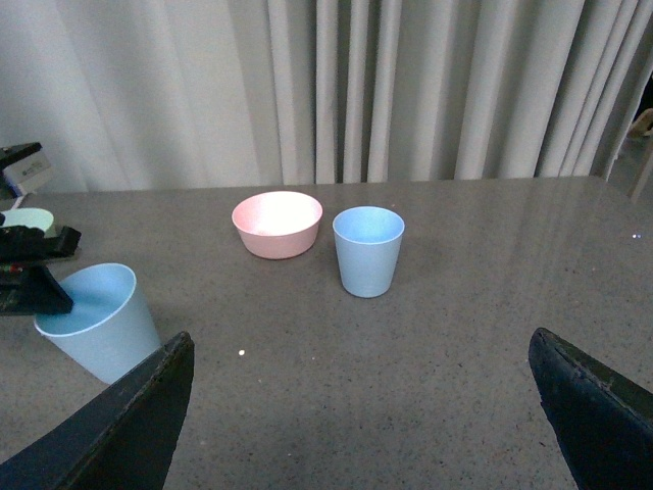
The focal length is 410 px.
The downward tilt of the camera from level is 33°.
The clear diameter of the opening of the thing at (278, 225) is 10.9 centimetres.
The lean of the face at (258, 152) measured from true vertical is 5°.
